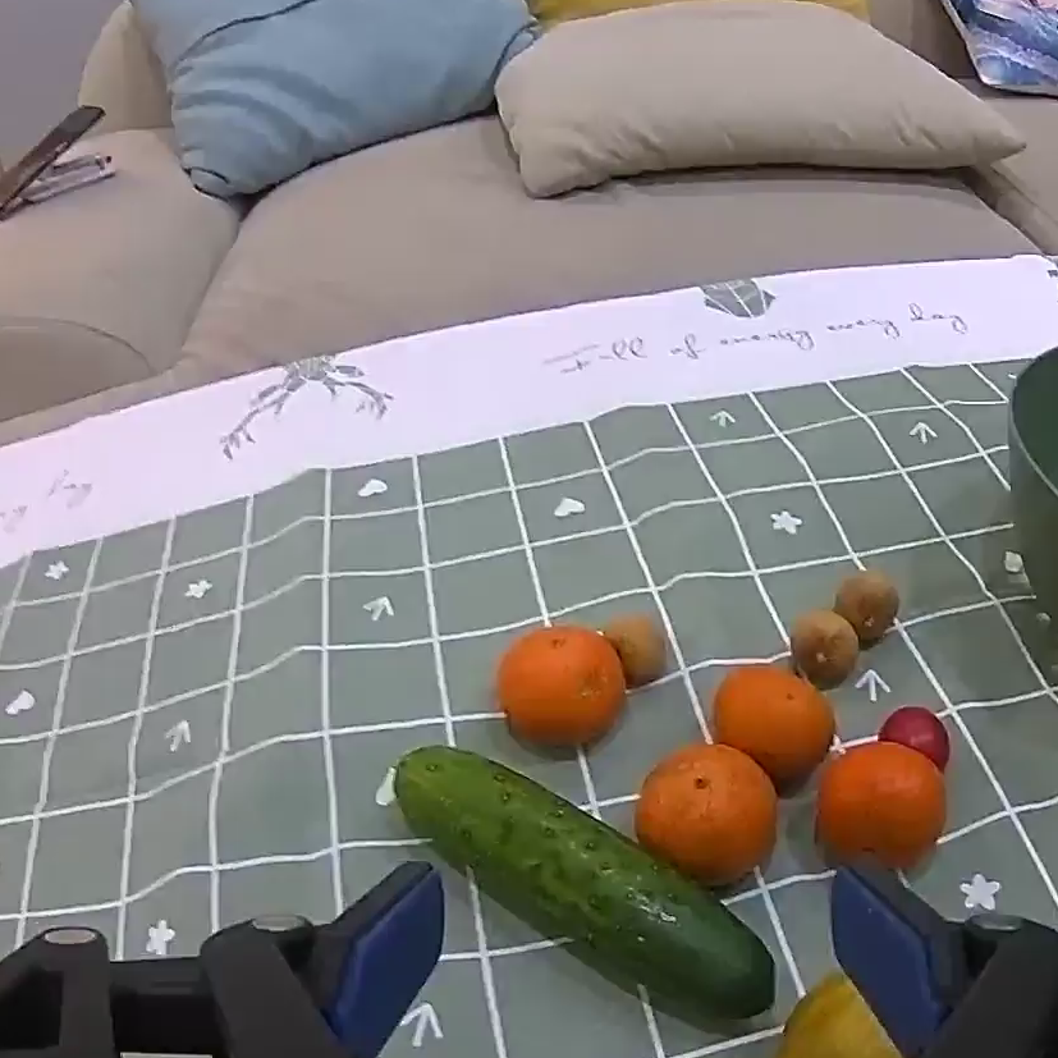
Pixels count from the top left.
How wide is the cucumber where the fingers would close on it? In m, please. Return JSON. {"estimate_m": 0.038}
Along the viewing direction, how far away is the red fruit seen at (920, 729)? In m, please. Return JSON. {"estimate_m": 0.326}
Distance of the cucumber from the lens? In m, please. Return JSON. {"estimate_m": 0.270}
